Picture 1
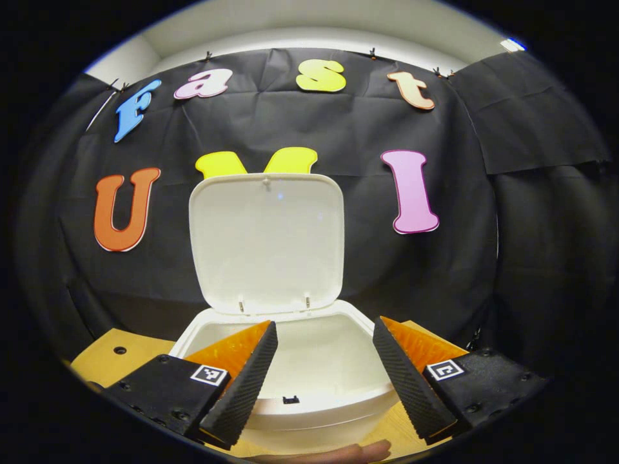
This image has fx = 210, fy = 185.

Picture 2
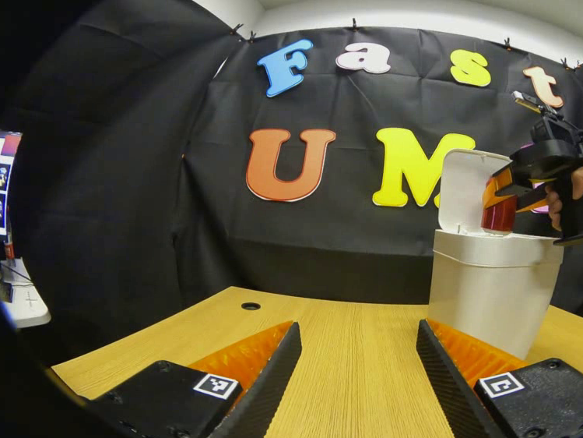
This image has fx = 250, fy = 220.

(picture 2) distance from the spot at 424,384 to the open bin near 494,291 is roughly 21 cm
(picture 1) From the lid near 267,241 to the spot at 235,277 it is 7 cm.
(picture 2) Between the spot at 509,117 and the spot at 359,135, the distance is 64 cm.
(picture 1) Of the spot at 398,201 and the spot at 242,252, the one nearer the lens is the spot at 242,252.
